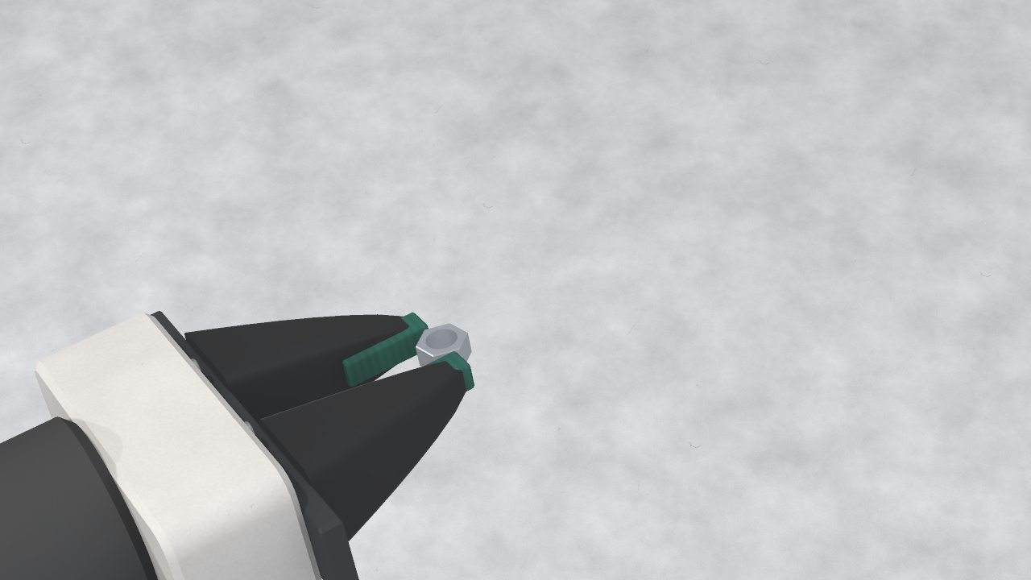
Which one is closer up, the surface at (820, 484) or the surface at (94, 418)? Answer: The surface at (94, 418).
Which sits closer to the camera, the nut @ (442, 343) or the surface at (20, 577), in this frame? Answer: The surface at (20, 577).
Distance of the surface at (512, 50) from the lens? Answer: Approximately 1988 mm.
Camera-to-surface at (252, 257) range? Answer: Approximately 1835 mm.
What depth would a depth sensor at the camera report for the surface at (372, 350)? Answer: Approximately 545 mm.
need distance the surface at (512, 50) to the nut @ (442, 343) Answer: Approximately 1458 mm.
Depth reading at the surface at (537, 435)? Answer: Approximately 1704 mm.
